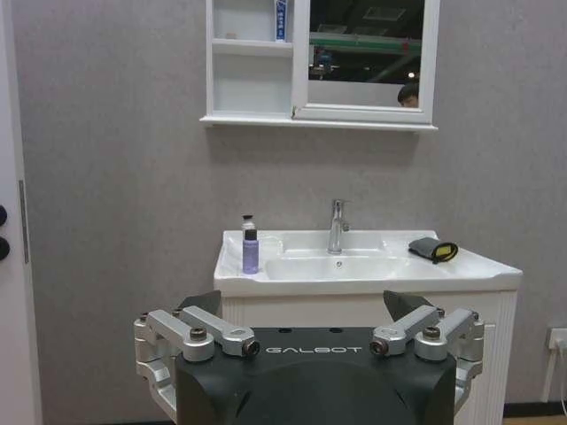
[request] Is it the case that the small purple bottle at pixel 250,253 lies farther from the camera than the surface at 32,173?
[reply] No
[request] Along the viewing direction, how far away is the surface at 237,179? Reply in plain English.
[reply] The camera sees the surface at 237,179 at a depth of 1.26 metres.
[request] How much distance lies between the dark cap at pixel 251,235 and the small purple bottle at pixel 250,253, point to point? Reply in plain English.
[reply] The dark cap at pixel 251,235 and the small purple bottle at pixel 250,253 sit about 0.05 metres from each other.
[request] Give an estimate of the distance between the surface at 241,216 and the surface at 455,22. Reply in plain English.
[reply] A string stretched from the surface at 241,216 to the surface at 455,22 would measure 1.05 metres.
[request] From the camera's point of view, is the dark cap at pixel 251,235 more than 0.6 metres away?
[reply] Yes
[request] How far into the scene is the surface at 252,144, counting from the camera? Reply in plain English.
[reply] The camera is separated from the surface at 252,144 by 1.24 metres.
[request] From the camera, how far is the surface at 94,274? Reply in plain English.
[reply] From the viewpoint of this photo, the surface at 94,274 is 1.25 metres away.
